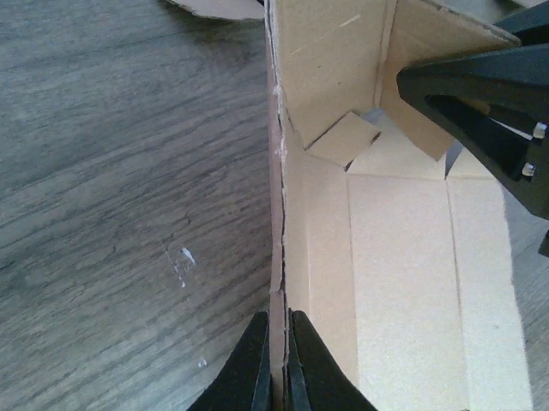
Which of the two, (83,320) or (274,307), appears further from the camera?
(83,320)

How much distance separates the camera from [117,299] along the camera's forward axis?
0.623 ft

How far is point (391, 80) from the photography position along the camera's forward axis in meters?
0.172

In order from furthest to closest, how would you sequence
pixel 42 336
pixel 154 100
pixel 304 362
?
pixel 154 100
pixel 42 336
pixel 304 362

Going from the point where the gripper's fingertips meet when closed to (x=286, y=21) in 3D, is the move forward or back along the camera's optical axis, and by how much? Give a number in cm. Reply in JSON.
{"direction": "forward", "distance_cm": 2.6}

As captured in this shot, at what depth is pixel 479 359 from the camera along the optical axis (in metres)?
0.250

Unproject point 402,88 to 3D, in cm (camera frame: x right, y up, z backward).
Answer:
(5.5, 5.3, -14.8)

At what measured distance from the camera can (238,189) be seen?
0.726 feet

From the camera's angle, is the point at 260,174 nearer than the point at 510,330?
Yes

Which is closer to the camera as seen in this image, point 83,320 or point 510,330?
point 83,320

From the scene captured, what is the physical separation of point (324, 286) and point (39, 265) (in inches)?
6.65

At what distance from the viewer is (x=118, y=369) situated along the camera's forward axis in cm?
18.4

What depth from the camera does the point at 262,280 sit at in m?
0.215

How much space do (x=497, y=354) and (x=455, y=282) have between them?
6.4 centimetres

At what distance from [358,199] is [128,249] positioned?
0.158 m

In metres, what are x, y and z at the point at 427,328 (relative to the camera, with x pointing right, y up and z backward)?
(0.109, -0.087, -0.243)

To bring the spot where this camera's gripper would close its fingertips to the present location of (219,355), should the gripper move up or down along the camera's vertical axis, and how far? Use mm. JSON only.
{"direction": "down", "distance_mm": 54}

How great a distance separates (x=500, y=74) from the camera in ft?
0.335

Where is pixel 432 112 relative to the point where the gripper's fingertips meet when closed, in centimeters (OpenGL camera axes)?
(6.6, 7.6, -4.9)

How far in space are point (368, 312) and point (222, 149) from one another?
149 mm

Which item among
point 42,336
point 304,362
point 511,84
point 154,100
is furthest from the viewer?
point 154,100

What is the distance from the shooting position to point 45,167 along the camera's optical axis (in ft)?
0.626

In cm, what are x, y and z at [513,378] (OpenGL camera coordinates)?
(18.0, -13.0, -25.4)

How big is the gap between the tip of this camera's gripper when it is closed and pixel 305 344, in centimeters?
2.6

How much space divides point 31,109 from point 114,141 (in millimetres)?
48

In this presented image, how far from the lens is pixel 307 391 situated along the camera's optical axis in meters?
0.054

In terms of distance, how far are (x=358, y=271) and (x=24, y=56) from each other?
24.9cm
